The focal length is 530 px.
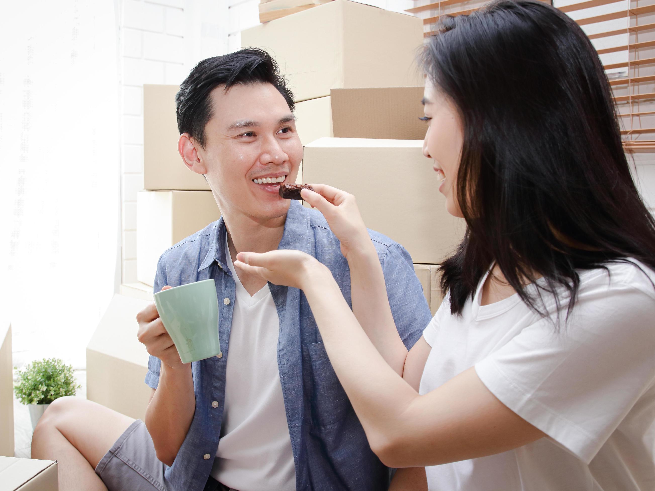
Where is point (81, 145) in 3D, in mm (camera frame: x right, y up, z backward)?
(-1184, 481, -2501)

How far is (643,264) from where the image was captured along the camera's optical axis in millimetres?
593

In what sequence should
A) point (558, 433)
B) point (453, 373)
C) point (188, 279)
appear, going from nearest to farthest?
point (558, 433), point (453, 373), point (188, 279)

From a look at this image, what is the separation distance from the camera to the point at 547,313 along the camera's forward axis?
60cm

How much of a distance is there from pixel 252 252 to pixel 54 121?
2.03m

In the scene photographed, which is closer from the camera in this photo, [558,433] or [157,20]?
[558,433]

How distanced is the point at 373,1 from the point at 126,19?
1314 mm

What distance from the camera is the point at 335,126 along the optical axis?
4.57 ft

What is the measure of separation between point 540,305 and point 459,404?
0.15 meters

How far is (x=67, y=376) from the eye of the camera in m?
2.15

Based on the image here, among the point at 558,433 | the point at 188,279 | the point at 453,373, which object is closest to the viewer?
the point at 558,433

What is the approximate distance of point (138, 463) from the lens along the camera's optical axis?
108cm

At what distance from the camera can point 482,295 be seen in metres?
0.80

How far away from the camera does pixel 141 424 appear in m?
1.15

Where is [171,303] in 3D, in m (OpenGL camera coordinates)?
(-0.22, -0.08, -0.73)

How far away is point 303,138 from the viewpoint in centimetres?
166

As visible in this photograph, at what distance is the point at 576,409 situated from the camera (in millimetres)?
577

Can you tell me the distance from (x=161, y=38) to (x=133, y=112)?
444 millimetres

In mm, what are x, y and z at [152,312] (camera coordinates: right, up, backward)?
(-279, -107, -828)

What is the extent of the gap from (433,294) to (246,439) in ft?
1.82

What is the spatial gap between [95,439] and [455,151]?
96cm

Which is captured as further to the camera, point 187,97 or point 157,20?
point 157,20
